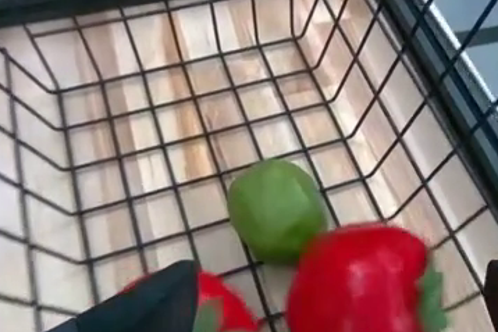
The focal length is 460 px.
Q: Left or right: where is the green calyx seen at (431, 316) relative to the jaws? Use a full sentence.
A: To bring the tool in line with the green calyx seen at (431, 316), nudge it right.
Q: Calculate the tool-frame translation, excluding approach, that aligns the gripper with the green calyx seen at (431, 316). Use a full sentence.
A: The in-plane displacement from the gripper axis to the green calyx seen at (431, 316) amounts to 3.6 cm to the right and 4.4 cm down.
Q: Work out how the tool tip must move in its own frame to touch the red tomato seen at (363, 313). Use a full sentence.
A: In gripper coordinates, the offset from the fingertips to the red tomato seen at (363, 313) is 0.8 cm to the right, 3.7 cm down and 4.4 cm forward.
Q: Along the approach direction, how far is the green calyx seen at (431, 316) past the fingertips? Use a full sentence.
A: The remaining forward travel before the fingers are even with the green calyx seen at (431, 316) is 5.3 cm.
